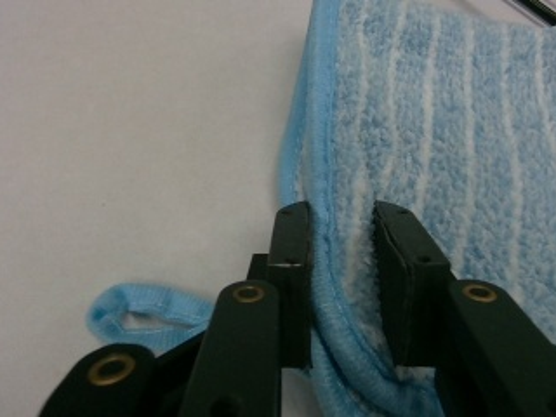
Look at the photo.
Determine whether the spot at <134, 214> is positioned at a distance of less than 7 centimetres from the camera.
No

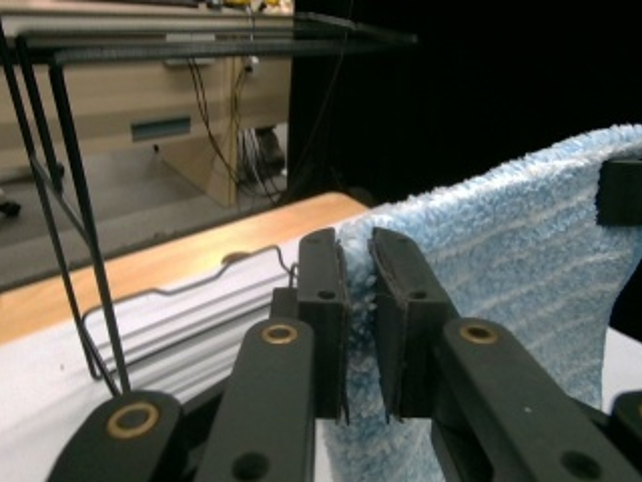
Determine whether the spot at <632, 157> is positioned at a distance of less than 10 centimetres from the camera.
No

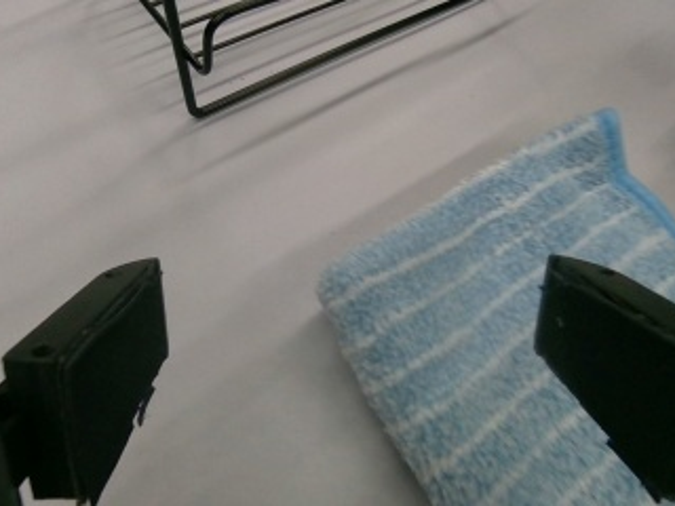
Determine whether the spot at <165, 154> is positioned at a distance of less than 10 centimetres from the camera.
No

